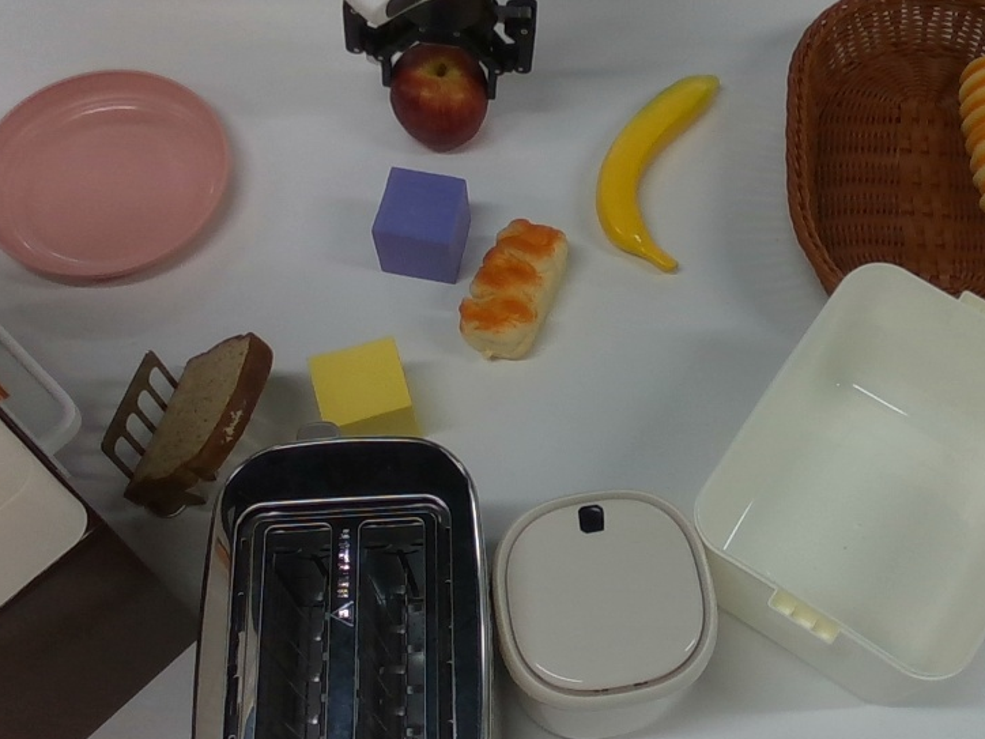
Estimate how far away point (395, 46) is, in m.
0.925
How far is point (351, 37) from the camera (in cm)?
92.3
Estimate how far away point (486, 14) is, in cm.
89.4
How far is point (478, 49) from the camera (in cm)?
92.3
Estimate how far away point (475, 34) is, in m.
0.917
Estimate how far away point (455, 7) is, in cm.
84.9
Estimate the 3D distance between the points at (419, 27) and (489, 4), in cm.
5.7
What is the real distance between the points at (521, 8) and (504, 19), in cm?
1.5
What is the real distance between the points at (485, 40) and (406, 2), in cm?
14.3
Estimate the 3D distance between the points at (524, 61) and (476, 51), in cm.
4.0
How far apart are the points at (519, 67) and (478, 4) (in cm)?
9.2
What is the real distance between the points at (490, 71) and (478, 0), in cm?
10.3
